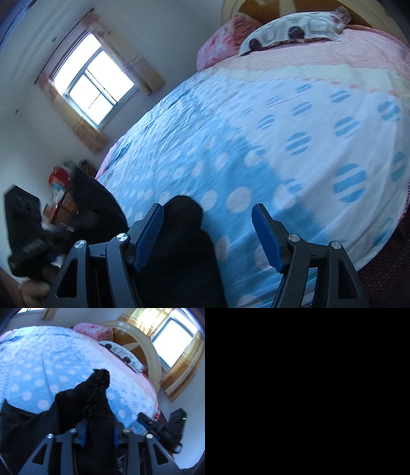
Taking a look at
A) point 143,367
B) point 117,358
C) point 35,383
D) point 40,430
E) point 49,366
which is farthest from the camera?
point 143,367

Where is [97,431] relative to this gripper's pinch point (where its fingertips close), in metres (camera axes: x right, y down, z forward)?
(-0.004, 0.012, -0.034)

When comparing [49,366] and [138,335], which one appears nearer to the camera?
[49,366]

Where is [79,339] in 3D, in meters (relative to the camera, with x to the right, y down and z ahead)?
(-0.194, -0.528, 0.584)

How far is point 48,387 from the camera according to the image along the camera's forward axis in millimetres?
188

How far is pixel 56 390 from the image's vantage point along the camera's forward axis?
0.645 ft

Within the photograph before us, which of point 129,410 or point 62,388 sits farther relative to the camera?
point 129,410

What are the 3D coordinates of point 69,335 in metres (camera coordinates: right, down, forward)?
(-0.305, -0.608, 0.571)

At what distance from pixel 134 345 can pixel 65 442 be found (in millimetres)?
1238

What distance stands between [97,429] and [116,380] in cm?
30.8

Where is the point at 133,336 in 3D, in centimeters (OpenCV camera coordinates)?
(48.7, -87.1, 83.9)

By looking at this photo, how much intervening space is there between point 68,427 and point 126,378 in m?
0.409

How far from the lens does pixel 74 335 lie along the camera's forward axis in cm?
61.7

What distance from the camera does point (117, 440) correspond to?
68 millimetres

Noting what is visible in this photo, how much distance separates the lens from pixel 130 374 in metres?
0.545

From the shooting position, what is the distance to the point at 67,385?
9.04 inches

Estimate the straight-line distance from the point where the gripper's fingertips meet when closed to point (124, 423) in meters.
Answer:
0.144

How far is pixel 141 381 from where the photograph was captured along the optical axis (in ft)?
1.858

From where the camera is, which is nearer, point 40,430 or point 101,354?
point 40,430

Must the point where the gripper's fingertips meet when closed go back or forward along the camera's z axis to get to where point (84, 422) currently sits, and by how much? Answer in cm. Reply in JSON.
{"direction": "back", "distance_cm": 3.3}

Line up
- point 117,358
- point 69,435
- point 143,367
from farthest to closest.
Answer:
point 143,367 → point 117,358 → point 69,435

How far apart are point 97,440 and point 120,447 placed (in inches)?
1.39

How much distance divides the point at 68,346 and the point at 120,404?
1.504 feet

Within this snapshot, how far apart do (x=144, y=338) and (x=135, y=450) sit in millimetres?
1230

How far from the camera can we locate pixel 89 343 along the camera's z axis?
63.0 cm

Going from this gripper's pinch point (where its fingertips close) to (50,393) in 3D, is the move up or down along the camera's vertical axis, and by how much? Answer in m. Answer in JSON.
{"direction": "up", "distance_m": 0.042}

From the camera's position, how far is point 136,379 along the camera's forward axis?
53.0cm
